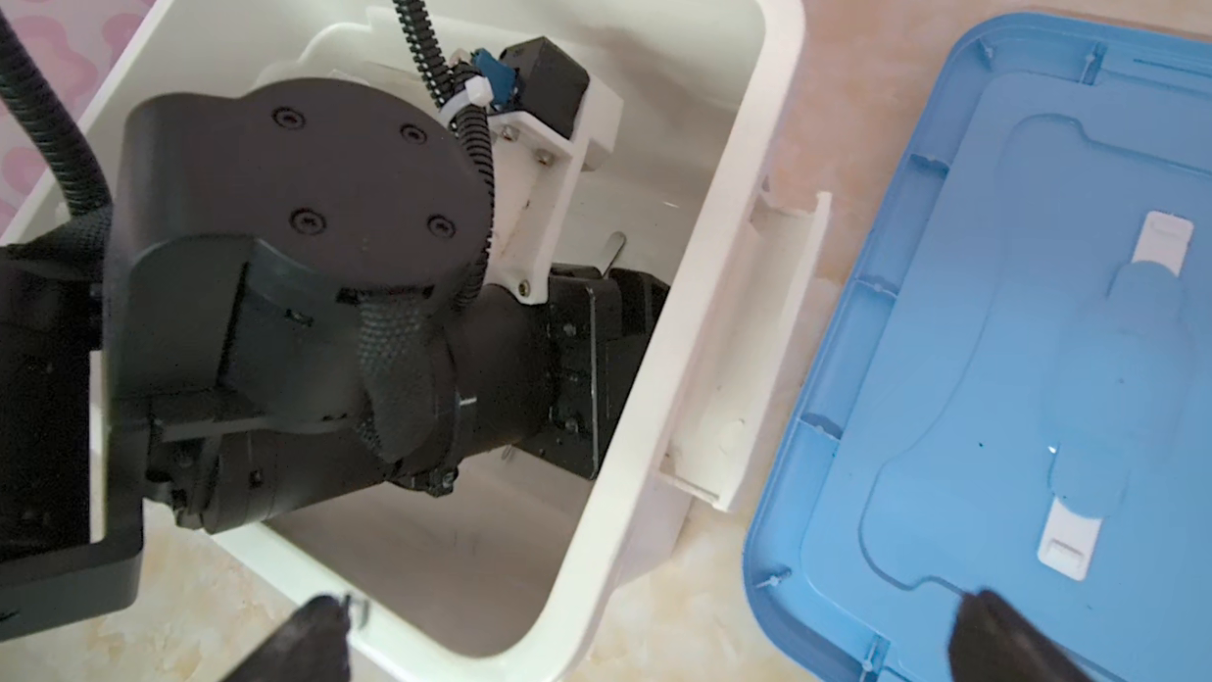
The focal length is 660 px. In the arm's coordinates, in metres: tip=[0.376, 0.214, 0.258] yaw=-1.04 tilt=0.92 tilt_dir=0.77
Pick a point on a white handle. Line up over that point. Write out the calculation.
White handle: at (780, 242)
Spot straight below the gripper: (799, 584)
Offset right in the picture ≈ 0.018 m (measured in the arm's xy plane; from this camera angle, the point appears left of the landing spot)
Offset up in the picture ≈ 0.097 m
Picture right, in the arm's axes = (cos(yaw), sin(yaw)) = (cos(-1.04), sin(-1.04)) = (0.506, -0.862)
Picture up, in the arm's axes = (-sin(yaw), cos(yaw)) = (0.862, 0.506)
Move = offset right · picture right + offset up · picture up = 0.018 · (0.506, -0.862) + 0.097 · (0.862, 0.506) = (0.093, 0.034) m
Goal = tip + move = (0.376, 0.214) + (0.093, 0.034) = (0.469, 0.248) m
Length of the move = √(0.093² + 0.034²) = 0.099 m
Already lined up (within 0.02 m)? 0.099 ≥ 0.02, so no
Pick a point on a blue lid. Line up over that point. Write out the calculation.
Blue lid: at (1191, 319)
Spot straight below the gripper: (799, 584)
Offset right in the picture ≈ 0.186 m
Offset up in the picture ≈ 0.101 m
Picture right, in the arm's axes = (cos(yaw), sin(yaw)) = (cos(-1.04), sin(-1.04)) = (0.506, -0.862)
Picture up, in the arm's axes = (-sin(yaw), cos(yaw)) = (0.862, 0.506)
Move = offset right · picture right + offset up · picture up = 0.186 · (0.506, -0.862) + 0.101 · (0.862, 0.506) = (0.181, -0.109) m
Goal = tip + move = (0.376, 0.214) + (0.181, -0.109) = (0.557, 0.105) m
Length of the move = √(0.181² + (-0.109)²) = 0.211 m
Already lined up (within 0.02 m)? 0.211 ≥ 0.02, so no
